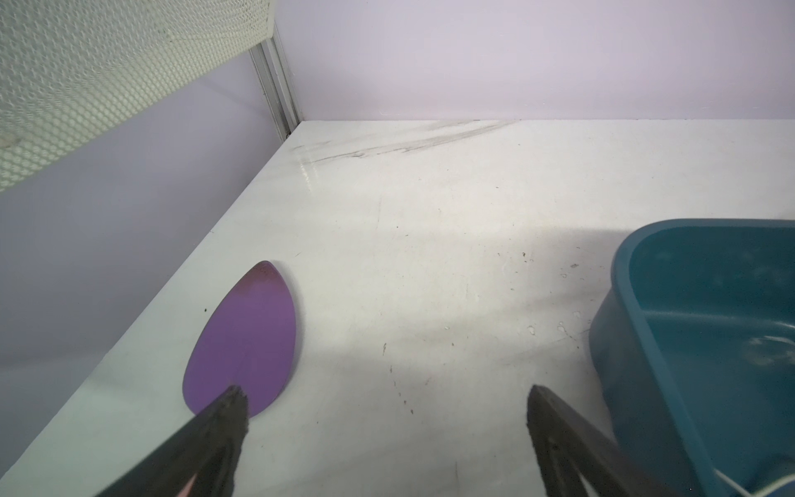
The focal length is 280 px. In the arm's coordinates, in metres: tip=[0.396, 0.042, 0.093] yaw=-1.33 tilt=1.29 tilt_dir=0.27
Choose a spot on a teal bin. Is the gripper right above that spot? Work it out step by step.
Teal bin: at (691, 338)
Going straight down, the gripper lands at: (404, 460)
Gap right in the picture: about 0.168 m
Gap up in the picture: about 0.046 m
Picture right, in the arm's axes = (cos(yaw), sin(yaw)) = (cos(-1.33), sin(-1.33)) = (0.238, -0.971)
Picture up, in the arm's axes = (-sin(yaw), cos(yaw)) = (0.971, 0.238)
Move = gap right * picture right + gap up * picture up = 0.168 * (0.238, -0.971) + 0.046 * (0.971, 0.238) = (0.085, -0.152) m
Target = tip + move = (0.396, 0.042) + (0.085, -0.152) = (0.481, -0.110) m
Distance to move = sqrt(0.085^2 + (-0.152)^2) = 0.174 m
Lined up (within 0.02 m)? 0.174 >= 0.02, so no
